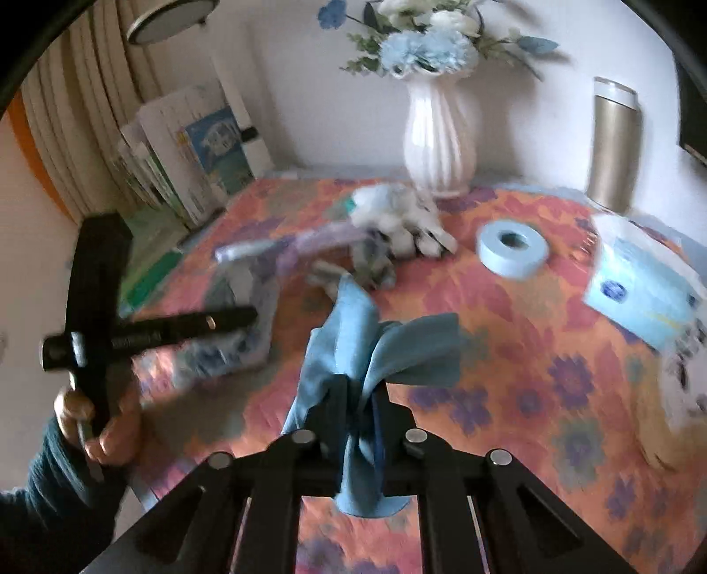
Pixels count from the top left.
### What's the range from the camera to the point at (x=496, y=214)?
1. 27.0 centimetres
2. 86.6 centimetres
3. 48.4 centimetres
1

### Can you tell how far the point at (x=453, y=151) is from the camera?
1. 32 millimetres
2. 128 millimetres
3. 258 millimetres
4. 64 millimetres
3

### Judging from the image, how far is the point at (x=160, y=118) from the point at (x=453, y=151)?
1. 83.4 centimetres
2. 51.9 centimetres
2

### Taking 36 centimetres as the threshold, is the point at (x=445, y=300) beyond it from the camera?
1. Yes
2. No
2

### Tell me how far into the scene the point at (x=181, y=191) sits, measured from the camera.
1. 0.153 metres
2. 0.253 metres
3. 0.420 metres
3

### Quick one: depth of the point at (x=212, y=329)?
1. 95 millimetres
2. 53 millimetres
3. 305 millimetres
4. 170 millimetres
4

